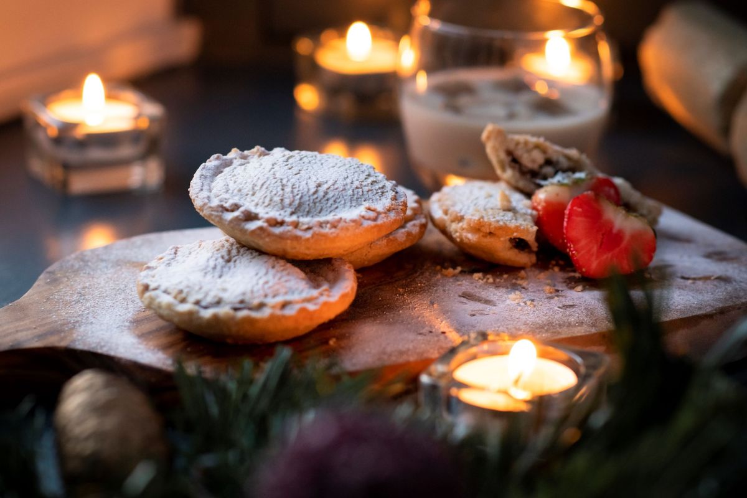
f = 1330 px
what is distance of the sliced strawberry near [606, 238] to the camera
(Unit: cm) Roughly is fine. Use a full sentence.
The distance between the lens and the sliced strawberry near [606, 238] is 44 cm.

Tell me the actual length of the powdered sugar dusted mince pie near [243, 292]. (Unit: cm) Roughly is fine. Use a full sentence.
The overall length of the powdered sugar dusted mince pie near [243, 292] works out to 7 cm.

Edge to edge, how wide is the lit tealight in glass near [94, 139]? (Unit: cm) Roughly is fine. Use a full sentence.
The estimated width of the lit tealight in glass near [94, 139] is 6 cm.

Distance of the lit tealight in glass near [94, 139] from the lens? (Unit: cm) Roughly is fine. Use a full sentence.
From where the picture was taken, the lit tealight in glass near [94, 139] is about 55 cm away.

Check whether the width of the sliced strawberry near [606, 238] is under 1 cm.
No.

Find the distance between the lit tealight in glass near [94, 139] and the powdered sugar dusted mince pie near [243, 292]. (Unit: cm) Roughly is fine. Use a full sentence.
Taking depth into account, the lit tealight in glass near [94, 139] and the powdered sugar dusted mince pie near [243, 292] are 18 cm apart.

